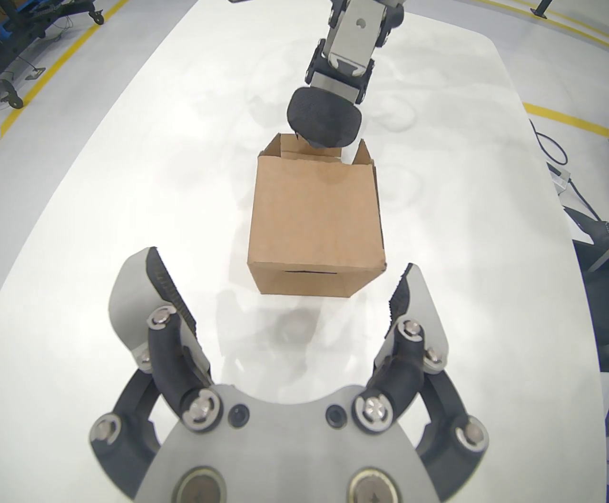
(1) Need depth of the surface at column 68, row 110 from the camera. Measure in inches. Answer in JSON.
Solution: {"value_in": 46.1}
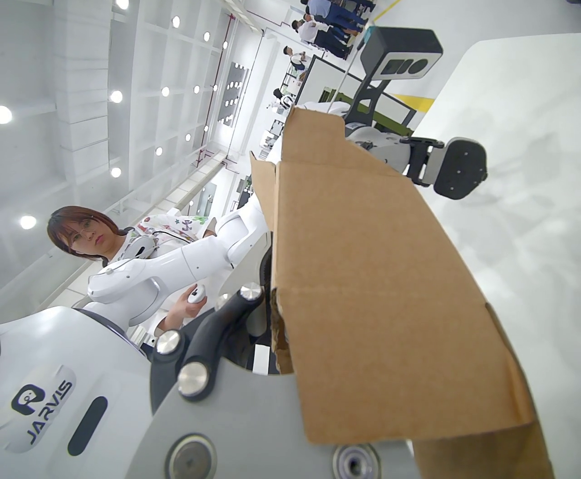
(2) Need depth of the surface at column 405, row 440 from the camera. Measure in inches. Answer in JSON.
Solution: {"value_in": 1.8}
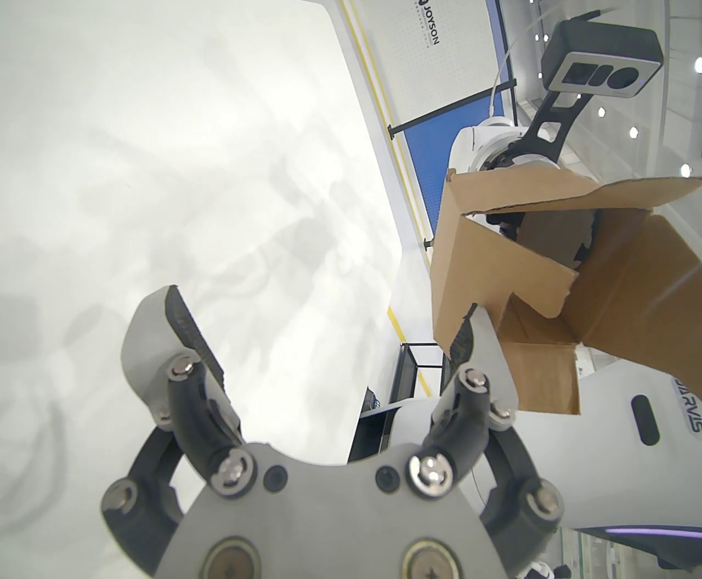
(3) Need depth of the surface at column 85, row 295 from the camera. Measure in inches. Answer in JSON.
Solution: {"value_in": 6.2}
